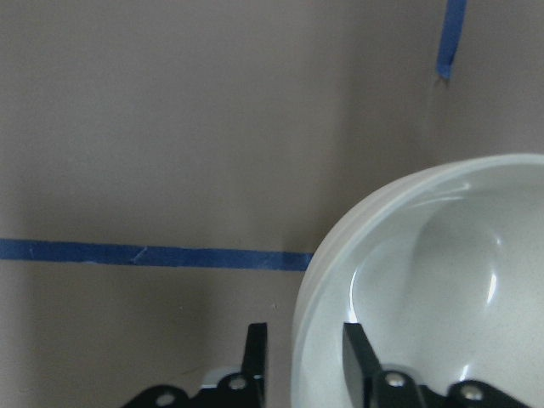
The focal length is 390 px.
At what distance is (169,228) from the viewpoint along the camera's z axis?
187 millimetres

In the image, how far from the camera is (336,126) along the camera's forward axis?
0.616 ft

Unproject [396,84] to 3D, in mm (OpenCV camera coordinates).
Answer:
(58, -58, 187)

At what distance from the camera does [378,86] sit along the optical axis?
0.186 metres

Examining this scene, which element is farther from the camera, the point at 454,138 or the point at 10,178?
the point at 454,138

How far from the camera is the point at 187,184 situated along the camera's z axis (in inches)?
7.24

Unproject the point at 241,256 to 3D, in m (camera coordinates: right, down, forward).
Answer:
(-0.016, 0.025, 0.194)

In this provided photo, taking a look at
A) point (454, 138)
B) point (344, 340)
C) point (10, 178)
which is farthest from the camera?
point (454, 138)

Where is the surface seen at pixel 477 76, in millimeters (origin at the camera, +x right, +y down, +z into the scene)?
(99, -63, 192)

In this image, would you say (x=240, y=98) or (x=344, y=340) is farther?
(x=240, y=98)

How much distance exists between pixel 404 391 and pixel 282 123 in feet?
0.399

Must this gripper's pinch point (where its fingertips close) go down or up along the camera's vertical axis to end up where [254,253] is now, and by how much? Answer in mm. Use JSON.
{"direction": "up", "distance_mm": 34}

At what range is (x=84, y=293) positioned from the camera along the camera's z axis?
0.188m

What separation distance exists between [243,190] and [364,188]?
60mm

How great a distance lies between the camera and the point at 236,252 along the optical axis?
0.194 metres

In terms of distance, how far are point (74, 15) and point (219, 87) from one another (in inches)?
2.59

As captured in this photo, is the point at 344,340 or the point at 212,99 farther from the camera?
the point at 212,99

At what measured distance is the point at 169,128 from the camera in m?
0.178

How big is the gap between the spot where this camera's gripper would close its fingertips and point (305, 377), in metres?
0.041

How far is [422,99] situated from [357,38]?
1.70 inches

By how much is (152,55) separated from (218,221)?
0.079 metres

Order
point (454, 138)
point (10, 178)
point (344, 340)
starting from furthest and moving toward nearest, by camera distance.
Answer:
point (454, 138), point (10, 178), point (344, 340)

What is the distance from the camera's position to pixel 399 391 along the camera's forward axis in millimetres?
107

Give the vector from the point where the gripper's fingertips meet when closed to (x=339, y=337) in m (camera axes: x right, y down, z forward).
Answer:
(0.020, 0.009, 0.038)

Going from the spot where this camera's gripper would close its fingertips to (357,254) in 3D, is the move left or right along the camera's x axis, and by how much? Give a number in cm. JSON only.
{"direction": "right", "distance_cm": 2.9}

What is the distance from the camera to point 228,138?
0.598 feet

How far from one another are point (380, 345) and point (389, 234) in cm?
5.9
